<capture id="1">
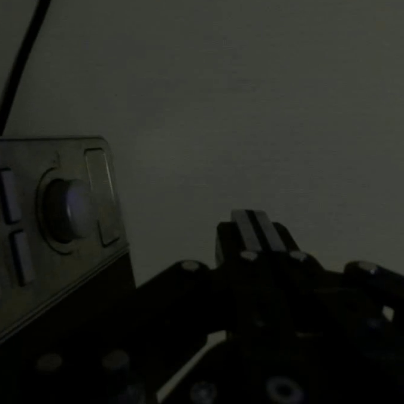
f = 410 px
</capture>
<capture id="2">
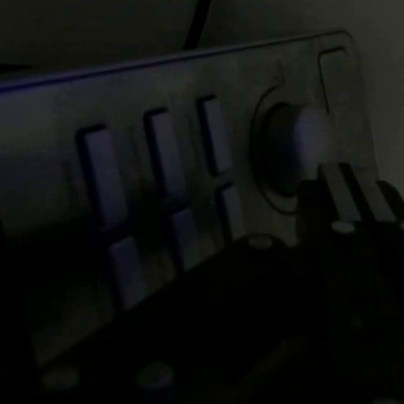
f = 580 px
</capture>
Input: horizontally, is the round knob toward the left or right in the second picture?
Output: Right
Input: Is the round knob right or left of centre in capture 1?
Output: Left
